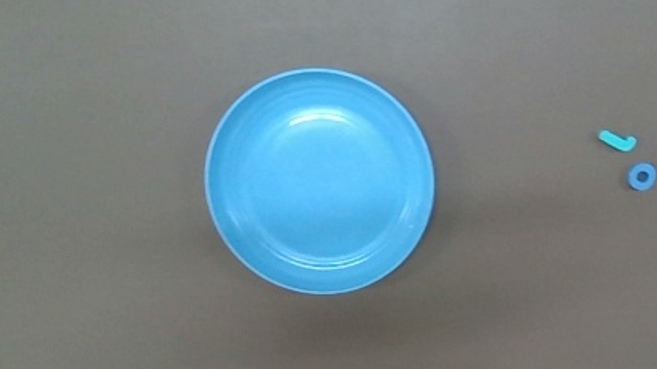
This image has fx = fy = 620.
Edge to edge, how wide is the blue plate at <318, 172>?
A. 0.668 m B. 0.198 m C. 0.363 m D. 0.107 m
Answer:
B
